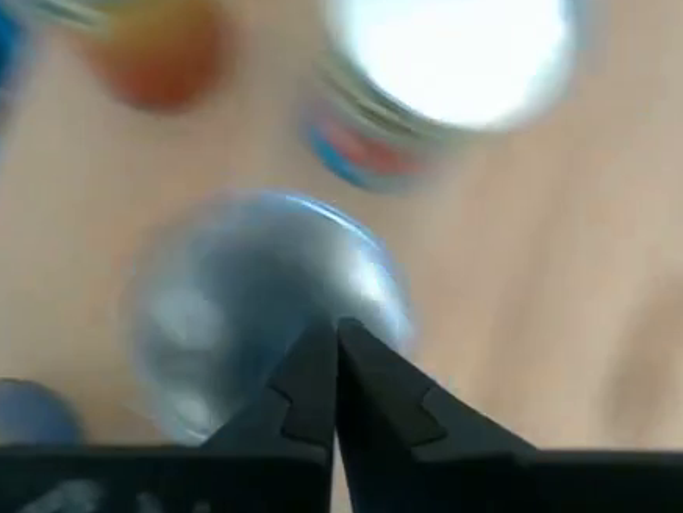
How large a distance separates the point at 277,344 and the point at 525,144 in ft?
1.066

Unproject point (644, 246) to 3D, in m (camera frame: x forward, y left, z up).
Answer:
(0.403, -0.222, 0.008)

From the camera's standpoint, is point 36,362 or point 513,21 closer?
point 513,21

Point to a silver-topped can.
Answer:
[253,313]

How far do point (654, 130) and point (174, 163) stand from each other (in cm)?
36.4

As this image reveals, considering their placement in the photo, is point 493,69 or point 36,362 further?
point 36,362

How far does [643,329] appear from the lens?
40.1 centimetres

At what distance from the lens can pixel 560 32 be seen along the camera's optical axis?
141mm

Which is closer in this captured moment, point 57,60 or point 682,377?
point 57,60

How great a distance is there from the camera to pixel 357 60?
133mm

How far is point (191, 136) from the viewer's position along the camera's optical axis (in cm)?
21.8

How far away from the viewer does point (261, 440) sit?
0.192ft

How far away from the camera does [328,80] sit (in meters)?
0.159

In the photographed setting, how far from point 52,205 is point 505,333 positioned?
0.312m

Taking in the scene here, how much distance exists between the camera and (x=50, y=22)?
0.143 meters

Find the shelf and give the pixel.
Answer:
[632, 288]

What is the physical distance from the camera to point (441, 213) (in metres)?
0.386

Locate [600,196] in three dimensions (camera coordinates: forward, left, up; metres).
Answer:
(0.401, -0.190, 0.045)

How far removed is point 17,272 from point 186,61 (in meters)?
0.117
